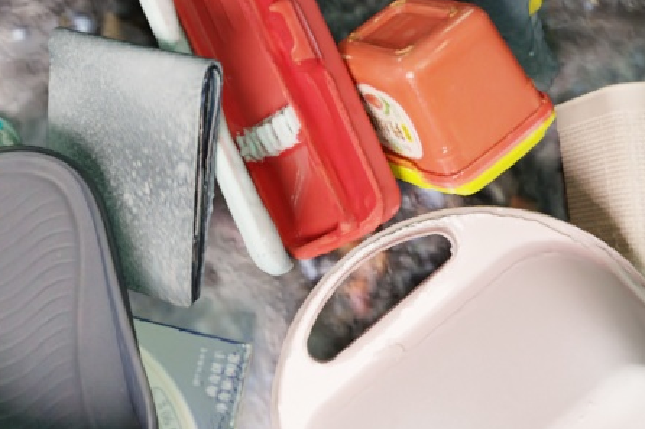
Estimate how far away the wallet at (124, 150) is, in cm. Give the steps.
Edge pixels: (152, 48), (134, 291)
Actual span ≈ 11.7 cm
Span in pixels = √((152 − 134)² + (291 − 48)²) = 244 px
Focal length ≈ 1330 px
Distance = focal length × actual span / span in pixels = 1330 × 11.7 / 244 = 63.8 cm
